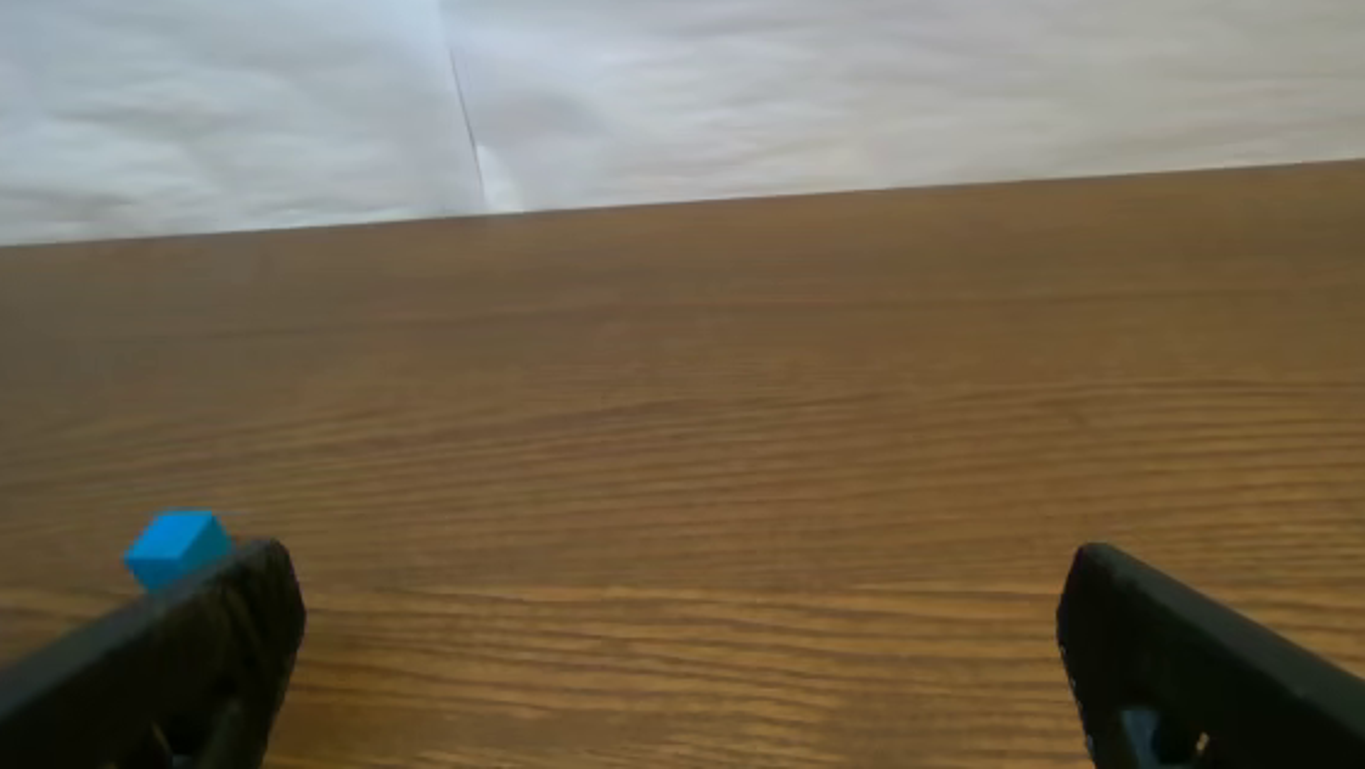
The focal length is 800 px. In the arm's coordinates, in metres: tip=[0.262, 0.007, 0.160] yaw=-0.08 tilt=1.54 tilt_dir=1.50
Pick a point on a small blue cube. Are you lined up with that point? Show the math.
Small blue cube: at (183, 539)
Going straight down, the gripper lands: below the image
Offset right in the image ≈ -0.227 m
Offset up in the image ≈ 0.170 m
Image right, in the arm's axes = (cos(yaw), sin(yaw)) = (cos(-0.08), sin(-0.08)) = (0.997, -0.080)
Image up, in the arm's axes = (-sin(yaw), cos(yaw)) = (0.080, 0.997)
Move = offset right * image right + offset up * image up = -0.227 * (0.997, -0.080) + 0.170 * (0.080, 0.997) = (-0.213, 0.188) m
Goal = tip + move = (0.262, 0.007) + (-0.213, 0.188) = (0.049, 0.195) m
Distance to move = sqrt((-0.213)^2 + 0.188^2) = 0.284 m
Lined up (within 0.02 m)? 0.284 >= 0.02, so no
